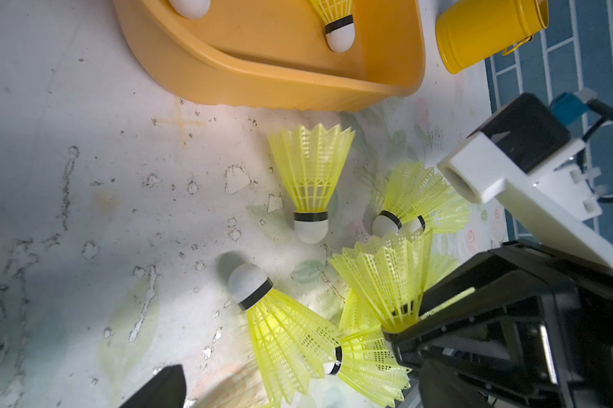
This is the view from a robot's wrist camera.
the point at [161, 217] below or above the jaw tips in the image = Above.
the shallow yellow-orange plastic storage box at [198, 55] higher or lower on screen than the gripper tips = Higher.
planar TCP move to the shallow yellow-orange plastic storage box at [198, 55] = Left: 4.5 centimeters, up: 10.0 centimeters.
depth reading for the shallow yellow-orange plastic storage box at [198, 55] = 11.1 centimeters.
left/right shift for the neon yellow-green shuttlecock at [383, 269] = Right: 5.2 centimeters.
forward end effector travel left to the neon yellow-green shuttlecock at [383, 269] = 6.9 centimeters.
